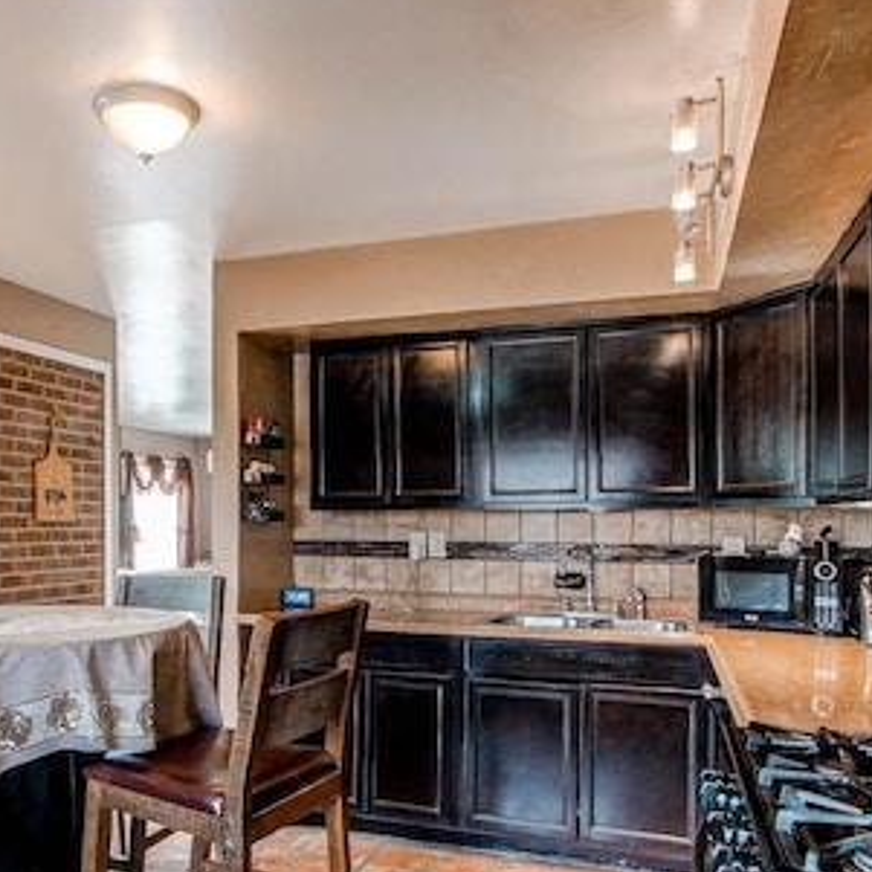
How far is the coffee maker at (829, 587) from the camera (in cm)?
290.4
